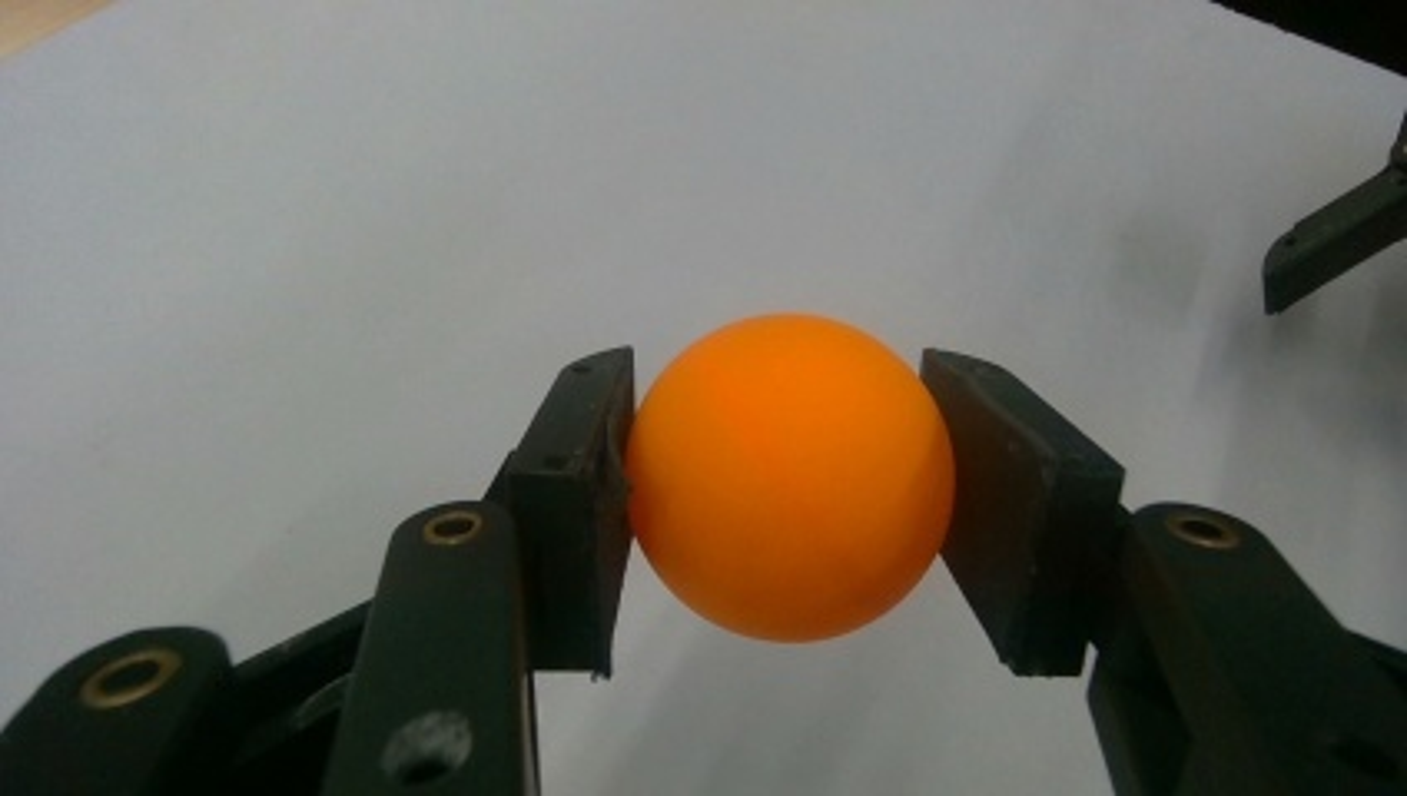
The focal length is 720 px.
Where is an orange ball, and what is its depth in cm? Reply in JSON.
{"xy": [788, 456], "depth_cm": 8.3}
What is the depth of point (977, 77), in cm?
28.0
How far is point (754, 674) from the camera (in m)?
0.16
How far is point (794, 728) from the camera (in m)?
0.16
